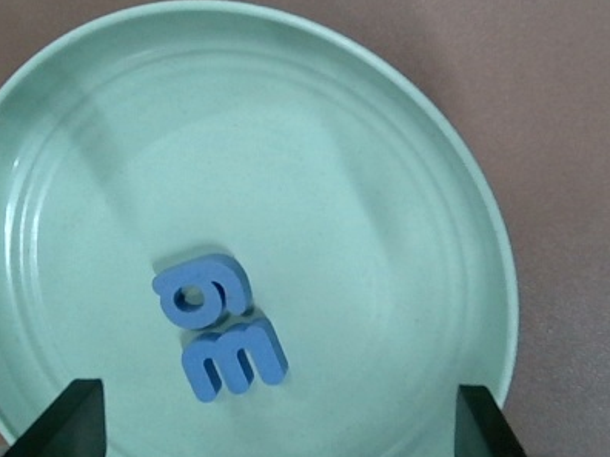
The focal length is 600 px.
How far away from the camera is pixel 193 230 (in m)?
0.220

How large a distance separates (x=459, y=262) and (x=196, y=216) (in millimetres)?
94

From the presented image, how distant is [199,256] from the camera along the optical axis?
8.73 inches

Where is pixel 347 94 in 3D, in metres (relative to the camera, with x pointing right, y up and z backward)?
(0.014, 0.043, -0.190)

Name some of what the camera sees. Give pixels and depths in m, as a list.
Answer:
- green plate (36, 120): 0.208 m

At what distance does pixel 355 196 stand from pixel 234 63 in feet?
0.197

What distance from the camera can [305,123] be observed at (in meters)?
0.201

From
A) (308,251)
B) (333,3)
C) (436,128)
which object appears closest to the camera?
(436,128)

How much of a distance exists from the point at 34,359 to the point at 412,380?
0.479 feet

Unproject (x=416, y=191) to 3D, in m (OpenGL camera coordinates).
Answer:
(0.037, 0.012, -0.197)

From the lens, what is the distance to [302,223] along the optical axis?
0.212 m

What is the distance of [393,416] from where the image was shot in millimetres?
221

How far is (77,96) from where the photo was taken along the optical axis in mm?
206

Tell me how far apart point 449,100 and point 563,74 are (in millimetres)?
36

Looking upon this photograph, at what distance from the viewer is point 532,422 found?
0.219 m

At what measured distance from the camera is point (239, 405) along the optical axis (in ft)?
0.771

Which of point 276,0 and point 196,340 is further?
point 196,340

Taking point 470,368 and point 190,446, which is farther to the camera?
point 190,446
